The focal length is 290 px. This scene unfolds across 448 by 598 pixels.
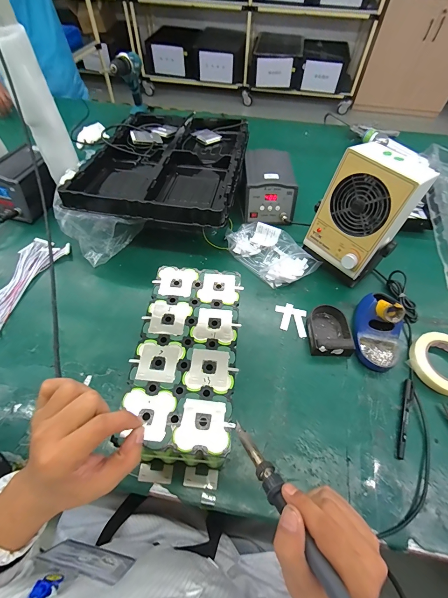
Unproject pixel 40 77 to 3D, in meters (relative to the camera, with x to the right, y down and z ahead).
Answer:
(-0.370, -0.445, 0.578)

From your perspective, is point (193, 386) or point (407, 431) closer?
point (193, 386)

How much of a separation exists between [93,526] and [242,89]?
9.471ft

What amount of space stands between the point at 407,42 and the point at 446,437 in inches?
106.19

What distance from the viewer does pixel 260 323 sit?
0.58 meters

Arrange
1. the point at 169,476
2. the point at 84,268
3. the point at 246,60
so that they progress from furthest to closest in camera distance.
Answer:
the point at 246,60
the point at 84,268
the point at 169,476

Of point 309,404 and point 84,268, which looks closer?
point 309,404

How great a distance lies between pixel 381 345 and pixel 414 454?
0.18 metres

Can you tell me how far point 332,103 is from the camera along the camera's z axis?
234.2cm

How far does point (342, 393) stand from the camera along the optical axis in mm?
507

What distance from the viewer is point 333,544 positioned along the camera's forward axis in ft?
0.71

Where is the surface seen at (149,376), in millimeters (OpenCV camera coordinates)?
(-98, 101, 374)

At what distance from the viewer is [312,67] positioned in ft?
7.06

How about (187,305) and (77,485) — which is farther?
(187,305)

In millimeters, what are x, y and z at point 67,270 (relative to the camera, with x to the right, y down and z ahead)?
(-354, -64, 647)

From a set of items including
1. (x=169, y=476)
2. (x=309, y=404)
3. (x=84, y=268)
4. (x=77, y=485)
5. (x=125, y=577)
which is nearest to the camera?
(x=77, y=485)

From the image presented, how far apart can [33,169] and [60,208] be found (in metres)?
0.16

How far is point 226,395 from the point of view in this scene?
1.195 feet

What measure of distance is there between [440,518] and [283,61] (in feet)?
8.94

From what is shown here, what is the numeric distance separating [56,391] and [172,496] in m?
0.27

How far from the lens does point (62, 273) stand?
64.6cm

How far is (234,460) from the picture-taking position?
0.44 meters

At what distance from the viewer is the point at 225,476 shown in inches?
16.85
